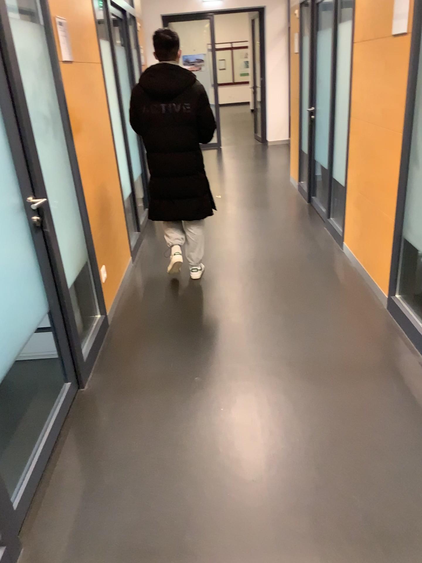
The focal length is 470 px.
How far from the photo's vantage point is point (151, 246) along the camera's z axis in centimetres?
443

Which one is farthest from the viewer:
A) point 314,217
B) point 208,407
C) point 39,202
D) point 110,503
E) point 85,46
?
point 314,217

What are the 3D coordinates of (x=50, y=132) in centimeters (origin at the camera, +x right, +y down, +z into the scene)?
(-76, -68, 223)

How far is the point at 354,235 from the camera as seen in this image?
3691 millimetres

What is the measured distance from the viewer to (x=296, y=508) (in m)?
1.70

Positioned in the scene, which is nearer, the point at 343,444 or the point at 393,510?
the point at 393,510

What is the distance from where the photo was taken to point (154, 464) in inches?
76.5

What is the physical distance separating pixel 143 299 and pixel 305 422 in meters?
1.66

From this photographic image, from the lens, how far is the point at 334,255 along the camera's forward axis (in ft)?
12.8

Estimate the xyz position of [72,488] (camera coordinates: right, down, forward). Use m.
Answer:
(-0.55, 0.85, 1.86)

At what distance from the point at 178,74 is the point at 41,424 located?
2.26 m

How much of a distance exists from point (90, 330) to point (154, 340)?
0.39m

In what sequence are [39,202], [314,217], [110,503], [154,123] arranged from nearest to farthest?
1. [110,503]
2. [39,202]
3. [154,123]
4. [314,217]

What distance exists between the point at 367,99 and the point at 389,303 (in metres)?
1.39

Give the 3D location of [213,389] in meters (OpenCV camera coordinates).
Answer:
(0.02, 0.58, 2.38)

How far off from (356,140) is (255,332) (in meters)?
1.69

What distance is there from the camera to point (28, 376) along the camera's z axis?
8.48 ft

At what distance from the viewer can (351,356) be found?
2547mm

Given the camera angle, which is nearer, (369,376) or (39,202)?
(39,202)

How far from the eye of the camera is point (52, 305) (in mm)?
2133

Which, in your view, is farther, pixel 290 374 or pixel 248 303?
pixel 248 303

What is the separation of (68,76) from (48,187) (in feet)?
2.57

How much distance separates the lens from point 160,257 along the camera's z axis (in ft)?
13.6
